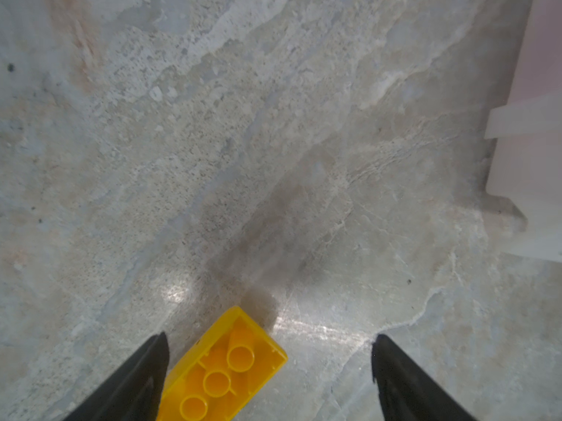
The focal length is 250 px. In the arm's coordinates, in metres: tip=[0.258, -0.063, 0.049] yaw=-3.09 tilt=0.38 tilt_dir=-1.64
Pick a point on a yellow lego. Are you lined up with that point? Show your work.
Yellow lego: at (234, 359)
Where the gripper would land: (263, 298)
Offset right in the image ≈ -0.014 m
Offset up in the image ≈ -0.018 m
Image right, in the arm's axes = (cos(yaw), sin(yaw)) = (cos(-3.09), sin(-3.09)) = (-0.999, -0.052)
Image up, in the arm's axes = (-sin(yaw), cos(yaw)) = (0.052, -0.999)
Move = offset right · image right + offset up · image up = -0.014 · (-0.999, -0.052) + (-0.018) · (0.052, -0.999) = (0.013, 0.019) m
Goal = tip + move = (0.258, -0.063) + (0.013, 0.019) = (0.271, -0.044) m
Length of the move = √(0.013² + 0.019²) = 0.023 m
Lined up (within 0.02 m)? 0.023 ≥ 0.02, so no
